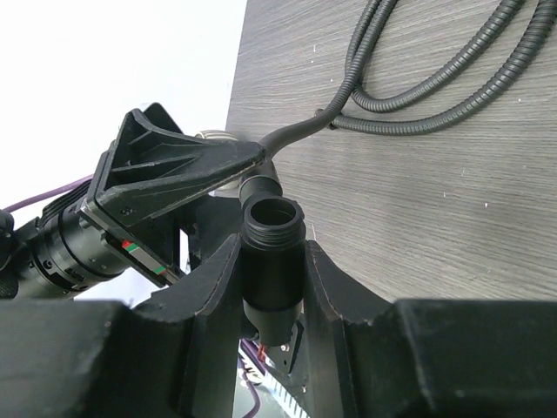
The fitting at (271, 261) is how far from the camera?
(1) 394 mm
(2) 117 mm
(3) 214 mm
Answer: (2)
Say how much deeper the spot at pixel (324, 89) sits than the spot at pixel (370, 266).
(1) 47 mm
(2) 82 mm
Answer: (2)
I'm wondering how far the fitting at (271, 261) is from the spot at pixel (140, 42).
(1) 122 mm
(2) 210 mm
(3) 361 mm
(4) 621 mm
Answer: (4)
